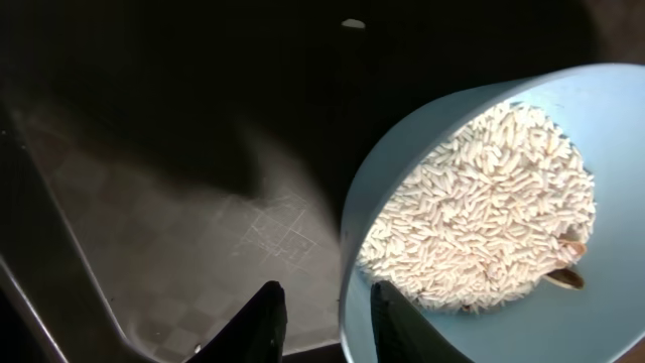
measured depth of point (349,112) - 11.3 centimeters
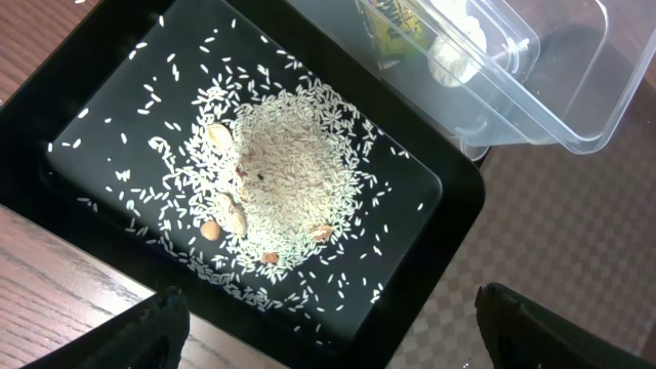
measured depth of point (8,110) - 17.4 centimeters
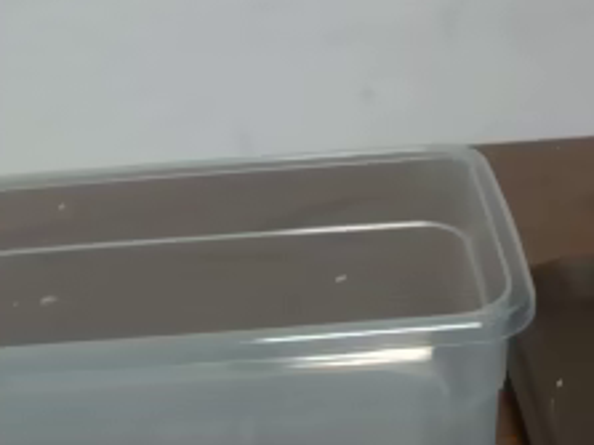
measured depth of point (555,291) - 42.8 centimeters
